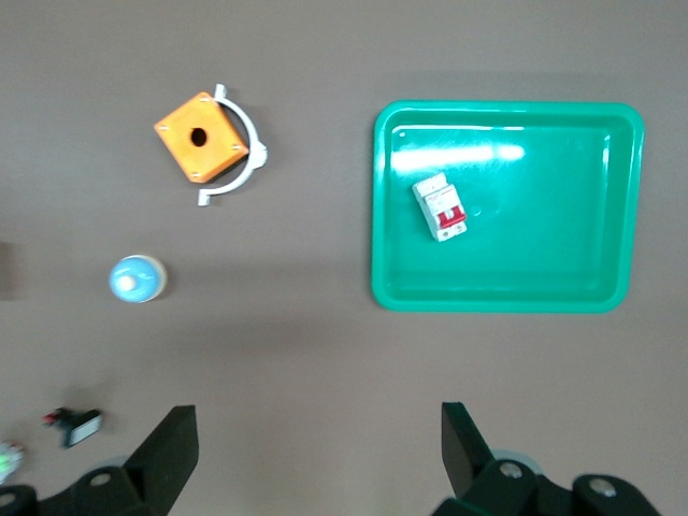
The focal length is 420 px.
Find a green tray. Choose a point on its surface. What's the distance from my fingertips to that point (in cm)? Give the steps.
Where the fingertips would meet: pixel (319, 411), depth ≈ 16.4 cm
Green tray: pixel (543, 172), depth ≈ 53.5 cm
Forward = object depth − fingertip depth = 53.5 − 16.4 = 37.1 cm
Right of the fingertips ≈ 26.6 cm
Down from the fingertips ≈ -17.3 cm
Total distance = √(forward² + right² + down²) = √(37.1² + 26.6² + (-17.3)²) = 48.8 cm
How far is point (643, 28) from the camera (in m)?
0.511
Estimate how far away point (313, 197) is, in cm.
54.3
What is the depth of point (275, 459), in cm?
59.5
